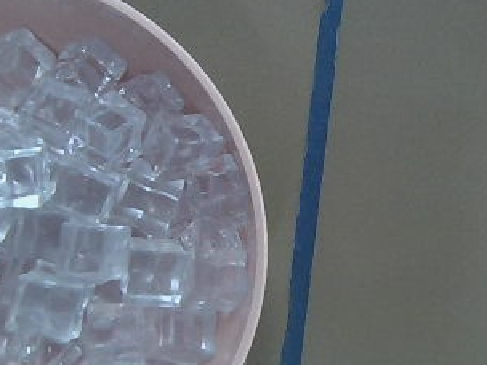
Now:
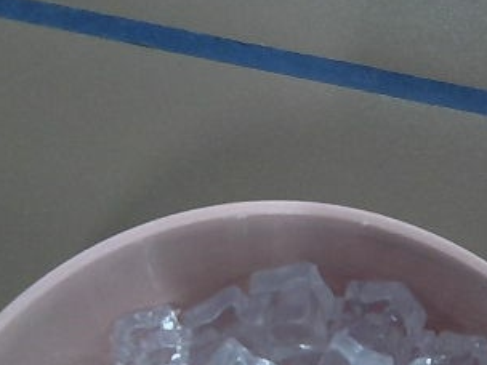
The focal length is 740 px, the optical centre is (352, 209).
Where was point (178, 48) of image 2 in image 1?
out of view
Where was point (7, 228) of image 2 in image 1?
out of view
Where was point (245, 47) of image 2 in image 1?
out of view
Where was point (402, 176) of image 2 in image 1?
out of view
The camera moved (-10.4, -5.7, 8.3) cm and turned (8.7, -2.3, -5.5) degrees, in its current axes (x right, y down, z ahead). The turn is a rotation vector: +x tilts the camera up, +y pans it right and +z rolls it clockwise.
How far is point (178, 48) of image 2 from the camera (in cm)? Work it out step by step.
Same point in image 1: out of view, so can't triangulate
Estimated depth ≈ 30.0 cm
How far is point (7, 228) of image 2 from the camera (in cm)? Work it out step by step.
Same point in image 1: out of view, so can't triangulate
Estimated depth ≈ 29.3 cm
